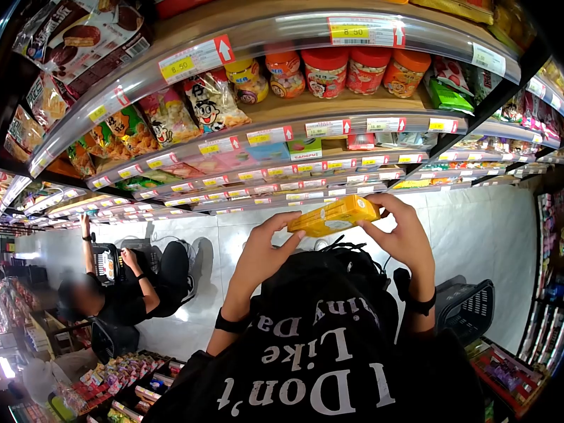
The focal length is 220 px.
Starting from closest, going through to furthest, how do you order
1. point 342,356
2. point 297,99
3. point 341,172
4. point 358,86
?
1. point 342,356
2. point 358,86
3. point 297,99
4. point 341,172

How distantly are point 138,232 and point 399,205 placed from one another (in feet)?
6.728

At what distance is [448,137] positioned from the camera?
518 mm

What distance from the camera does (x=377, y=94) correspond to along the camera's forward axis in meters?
0.386

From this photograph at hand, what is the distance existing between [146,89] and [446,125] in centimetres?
60.2

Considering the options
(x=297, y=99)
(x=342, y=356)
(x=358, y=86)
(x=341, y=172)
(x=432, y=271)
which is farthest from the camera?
(x=341, y=172)

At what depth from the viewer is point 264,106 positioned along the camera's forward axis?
421 millimetres

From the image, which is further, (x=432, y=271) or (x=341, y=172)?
(x=341, y=172)

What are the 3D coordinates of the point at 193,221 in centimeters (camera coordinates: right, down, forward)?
(-71.7, 8.0, 166.4)

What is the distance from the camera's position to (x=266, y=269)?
0.345 m

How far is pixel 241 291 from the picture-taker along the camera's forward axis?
13.20 inches

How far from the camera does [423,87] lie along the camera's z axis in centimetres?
37.0

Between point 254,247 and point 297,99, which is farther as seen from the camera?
point 297,99

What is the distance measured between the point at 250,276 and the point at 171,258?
109.4 cm

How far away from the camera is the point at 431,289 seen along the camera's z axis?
0.287 metres

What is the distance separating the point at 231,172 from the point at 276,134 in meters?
0.292

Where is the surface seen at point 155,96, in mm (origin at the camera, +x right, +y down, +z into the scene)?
(-264, -249, 357)

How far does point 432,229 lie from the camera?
4.275 ft

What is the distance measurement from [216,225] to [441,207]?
5.731ft

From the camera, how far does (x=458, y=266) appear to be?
3.935 feet

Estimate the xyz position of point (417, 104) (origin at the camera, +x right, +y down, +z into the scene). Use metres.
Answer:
(0.309, -0.239, 0.373)

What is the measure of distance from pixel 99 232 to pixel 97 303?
4.972ft

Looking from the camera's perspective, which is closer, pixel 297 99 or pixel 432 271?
pixel 432 271
